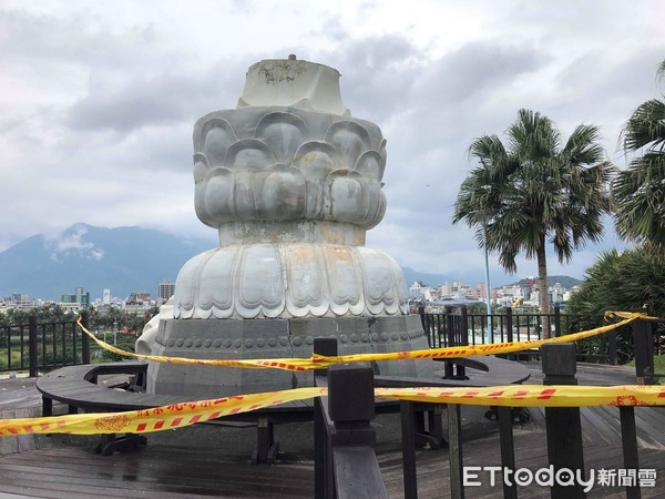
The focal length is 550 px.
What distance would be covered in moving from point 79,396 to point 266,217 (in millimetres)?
2502

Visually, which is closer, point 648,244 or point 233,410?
point 233,410

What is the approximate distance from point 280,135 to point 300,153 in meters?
0.28

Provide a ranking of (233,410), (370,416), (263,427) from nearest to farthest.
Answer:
(370,416) → (233,410) → (263,427)

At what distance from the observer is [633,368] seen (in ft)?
31.1

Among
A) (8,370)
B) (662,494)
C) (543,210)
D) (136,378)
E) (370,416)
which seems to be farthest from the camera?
(543,210)

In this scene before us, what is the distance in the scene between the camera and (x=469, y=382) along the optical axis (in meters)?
4.22

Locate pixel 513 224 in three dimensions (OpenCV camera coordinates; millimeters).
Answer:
(4703, -647, 14359)

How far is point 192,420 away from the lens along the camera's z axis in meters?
2.43

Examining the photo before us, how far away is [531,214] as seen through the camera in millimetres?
14547

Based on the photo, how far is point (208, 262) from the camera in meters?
5.85

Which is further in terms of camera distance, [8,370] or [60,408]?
[8,370]

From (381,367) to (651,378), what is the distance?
418 centimetres

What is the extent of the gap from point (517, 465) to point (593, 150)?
40.6 feet

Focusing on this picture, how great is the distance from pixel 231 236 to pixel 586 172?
11369 millimetres

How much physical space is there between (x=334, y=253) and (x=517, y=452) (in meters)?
2.59

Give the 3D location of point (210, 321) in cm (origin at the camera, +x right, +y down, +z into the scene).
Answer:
(-123, 72, 557)

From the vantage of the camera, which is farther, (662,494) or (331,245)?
(331,245)

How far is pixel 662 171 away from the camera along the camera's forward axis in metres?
8.88

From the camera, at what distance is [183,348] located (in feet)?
18.5

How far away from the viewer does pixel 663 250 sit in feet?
30.1

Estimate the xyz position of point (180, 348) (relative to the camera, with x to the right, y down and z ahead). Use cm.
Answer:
(-156, 102, 568)

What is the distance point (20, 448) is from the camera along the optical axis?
15.9 ft
